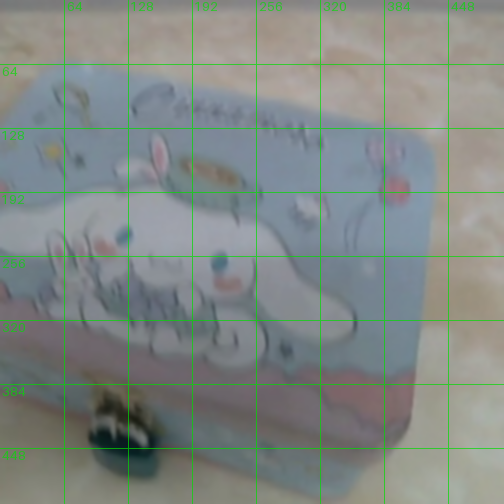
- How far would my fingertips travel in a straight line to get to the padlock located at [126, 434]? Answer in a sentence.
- The distance separating the padlock located at [126, 434] from the fingertips is 5.0 inches.
